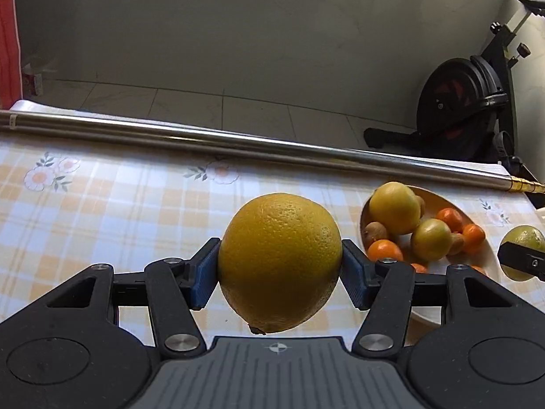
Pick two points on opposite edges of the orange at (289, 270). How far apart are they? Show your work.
True span ≈ 5.1 cm
Edges: (236, 212), (322, 306)
Apparent span = sqrt((322 - 236)^2 + (306 - 212)^2) = 127 px
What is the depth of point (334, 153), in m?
0.42
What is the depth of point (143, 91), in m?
1.32
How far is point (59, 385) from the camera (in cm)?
4.0
